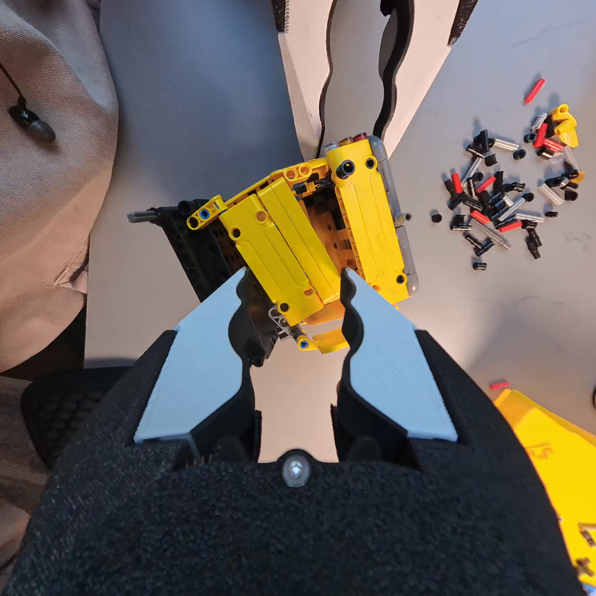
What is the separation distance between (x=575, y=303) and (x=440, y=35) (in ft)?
0.843

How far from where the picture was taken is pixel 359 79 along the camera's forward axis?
0.691 feet

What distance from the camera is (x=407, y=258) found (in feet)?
0.506

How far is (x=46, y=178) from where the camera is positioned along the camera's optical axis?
0.188m

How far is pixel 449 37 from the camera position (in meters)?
0.120

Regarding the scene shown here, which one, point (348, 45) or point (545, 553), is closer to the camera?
point (545, 553)

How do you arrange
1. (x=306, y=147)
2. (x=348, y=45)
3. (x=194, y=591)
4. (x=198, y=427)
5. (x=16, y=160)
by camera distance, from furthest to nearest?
(x=348, y=45) → (x=16, y=160) → (x=306, y=147) → (x=198, y=427) → (x=194, y=591)

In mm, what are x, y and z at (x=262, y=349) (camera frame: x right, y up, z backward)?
(-22, -32, -164)

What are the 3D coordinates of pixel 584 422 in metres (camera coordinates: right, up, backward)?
(0.290, -0.126, -0.272)

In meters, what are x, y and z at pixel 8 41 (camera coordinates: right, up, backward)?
(-0.173, 0.153, -0.160)

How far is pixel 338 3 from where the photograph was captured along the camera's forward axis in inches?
7.84

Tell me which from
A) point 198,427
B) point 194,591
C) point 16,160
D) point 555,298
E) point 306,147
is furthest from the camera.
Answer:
point 555,298

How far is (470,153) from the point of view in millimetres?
219

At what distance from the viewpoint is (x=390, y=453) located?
6.6 centimetres

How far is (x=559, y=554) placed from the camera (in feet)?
0.147

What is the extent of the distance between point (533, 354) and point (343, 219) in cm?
24.3

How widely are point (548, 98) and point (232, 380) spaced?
1.005ft

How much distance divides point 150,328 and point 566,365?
16.13 inches

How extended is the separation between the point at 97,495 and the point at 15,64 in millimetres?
252

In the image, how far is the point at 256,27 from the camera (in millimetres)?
206

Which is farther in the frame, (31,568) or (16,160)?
(16,160)

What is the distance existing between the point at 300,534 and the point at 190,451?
3.1 cm

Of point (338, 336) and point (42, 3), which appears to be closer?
point (338, 336)
